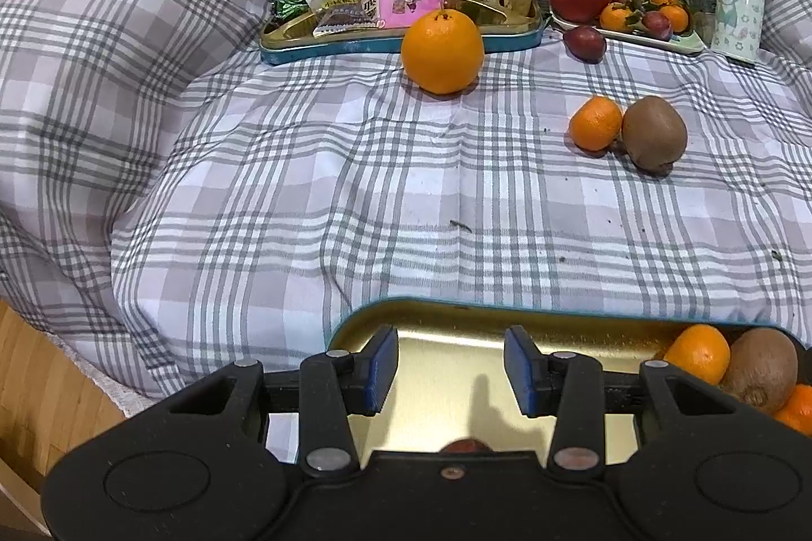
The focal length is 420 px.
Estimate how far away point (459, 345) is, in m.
0.231
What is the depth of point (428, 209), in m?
0.273
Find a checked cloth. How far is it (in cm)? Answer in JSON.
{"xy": [339, 208], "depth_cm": 26.3}
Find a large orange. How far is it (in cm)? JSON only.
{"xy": [443, 51], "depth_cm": 30.4}
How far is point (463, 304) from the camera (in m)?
0.215
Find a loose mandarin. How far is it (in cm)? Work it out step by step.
Location: (595, 124)
Edges: (579, 108), (613, 142)
Size in pixels = √((613 − 579)² + (142 − 108)²) = 48 px
Real size ≈ 3.4 cm
Distance = focal length × real size / size in pixels = 420 × 3.4 / 48 = 29.8 cm
